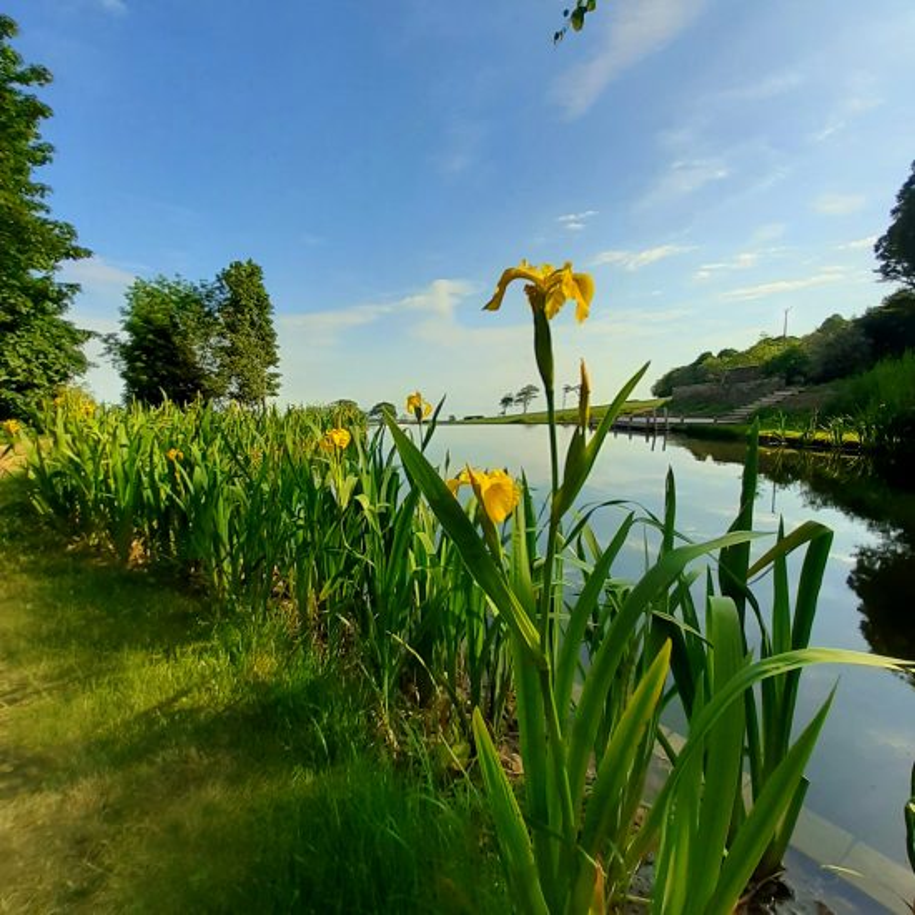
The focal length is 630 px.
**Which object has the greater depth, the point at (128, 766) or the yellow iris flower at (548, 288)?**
The point at (128, 766)

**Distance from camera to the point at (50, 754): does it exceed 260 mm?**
Yes

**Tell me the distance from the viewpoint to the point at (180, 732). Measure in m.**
0.617 m

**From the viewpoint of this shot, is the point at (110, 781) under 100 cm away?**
Yes

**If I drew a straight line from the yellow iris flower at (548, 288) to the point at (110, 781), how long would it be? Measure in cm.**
61.0 cm

